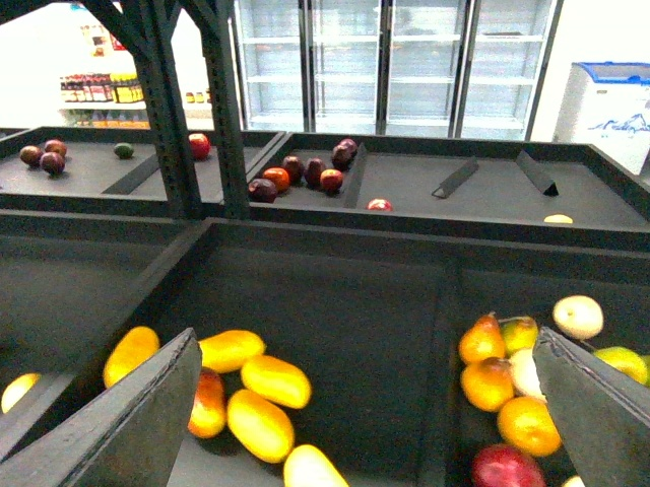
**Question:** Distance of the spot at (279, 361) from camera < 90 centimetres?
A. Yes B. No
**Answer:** A

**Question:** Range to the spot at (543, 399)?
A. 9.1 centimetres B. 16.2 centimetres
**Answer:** A

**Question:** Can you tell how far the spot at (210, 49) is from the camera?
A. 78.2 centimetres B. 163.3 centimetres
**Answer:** A

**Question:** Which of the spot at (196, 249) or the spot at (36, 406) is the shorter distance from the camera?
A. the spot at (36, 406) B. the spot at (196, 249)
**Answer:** A

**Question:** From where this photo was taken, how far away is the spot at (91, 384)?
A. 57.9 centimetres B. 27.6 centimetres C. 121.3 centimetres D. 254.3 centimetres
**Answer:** A

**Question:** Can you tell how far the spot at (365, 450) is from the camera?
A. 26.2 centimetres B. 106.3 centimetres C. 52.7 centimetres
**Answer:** C

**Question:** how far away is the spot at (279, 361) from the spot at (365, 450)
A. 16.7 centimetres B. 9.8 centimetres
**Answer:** A

